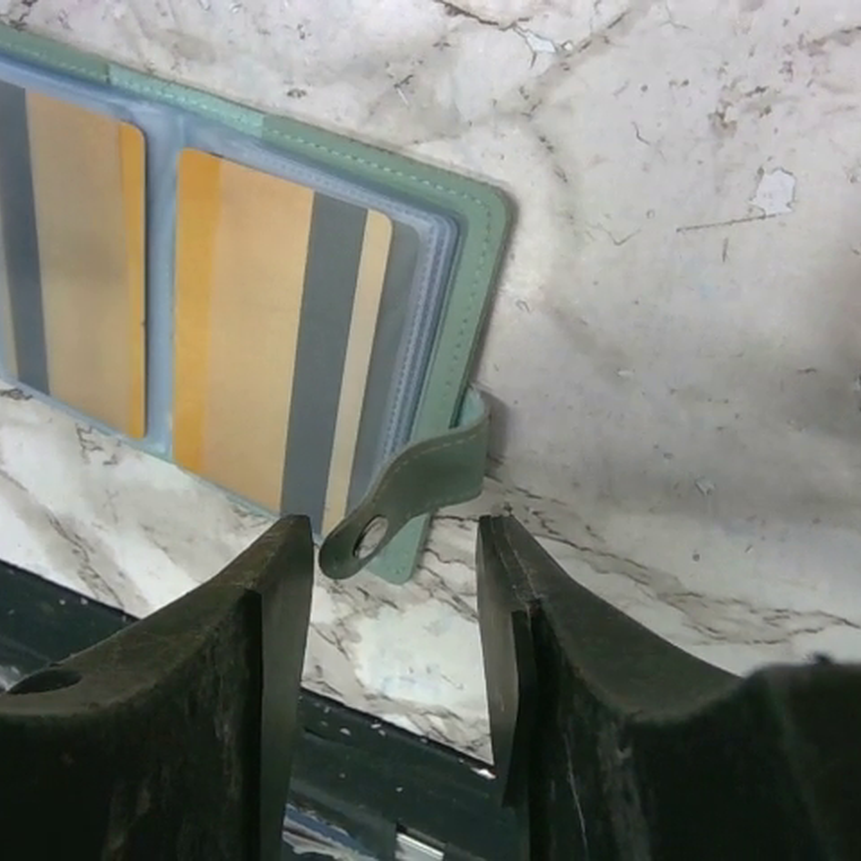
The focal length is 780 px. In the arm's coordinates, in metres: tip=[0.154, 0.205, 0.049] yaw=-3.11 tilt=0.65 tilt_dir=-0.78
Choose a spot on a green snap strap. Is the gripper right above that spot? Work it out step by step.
Green snap strap: pixel (434, 474)
Where the gripper would land: (453, 477)
Gap right in the picture: about -0.003 m
Gap up in the picture: about 0.001 m
Picture right, in the arm's axes = (cos(yaw), sin(yaw)) = (cos(-3.11), sin(-3.11)) = (-1.000, -0.032)
Picture up, in the arm's axes = (-sin(yaw), cos(yaw)) = (0.032, -1.000)
Move = gap right * picture right + gap up * picture up = -0.003 * (-1.000, -0.032) + 0.001 * (0.032, -1.000) = (0.003, -0.001) m
Goal = tip + move = (0.154, 0.205) + (0.003, -0.001) = (0.157, 0.204) m
Distance to move = sqrt(0.003^2 + (-0.001)^2) = 0.003 m
Lined up (within 0.02 m)? 0.003 < 0.02, so yes
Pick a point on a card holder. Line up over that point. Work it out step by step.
Card holder: pixel (228, 269)
Where the gripper would land: (453, 477)
Gap right in the picture: about -0.067 m
Gap up in the picture: about 0.037 m
Picture right, in the arm's axes = (cos(yaw), sin(yaw)) = (cos(-3.11), sin(-3.11)) = (-1.000, -0.032)
Picture up, in the arm's axes = (-sin(yaw), cos(yaw)) = (0.032, -1.000)
Move = gap right * picture right + gap up * picture up = -0.067 * (-1.000, -0.032) + 0.037 * (0.032, -1.000) = (0.068, -0.035) m
Goal = tip + move = (0.154, 0.205) + (0.068, -0.035) = (0.222, 0.170) m
Distance to move = sqrt(0.068^2 + (-0.035)^2) = 0.076 m
Lined up to begin with (within 0.02 m)? 0.076 >= 0.02, so no
